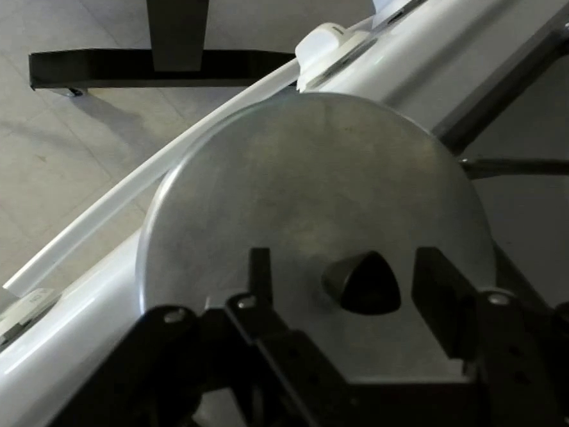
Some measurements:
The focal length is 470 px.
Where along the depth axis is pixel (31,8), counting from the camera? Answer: About 42.7 in from the camera.
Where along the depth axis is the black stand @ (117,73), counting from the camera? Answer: About 39.5 in from the camera.
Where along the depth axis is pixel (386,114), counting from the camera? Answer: About 7.9 in from the camera.
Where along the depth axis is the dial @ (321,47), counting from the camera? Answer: About 12.0 in from the camera.
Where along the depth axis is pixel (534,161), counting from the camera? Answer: About 9.1 in from the camera.
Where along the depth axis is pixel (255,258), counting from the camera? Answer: About 6.1 in from the camera.
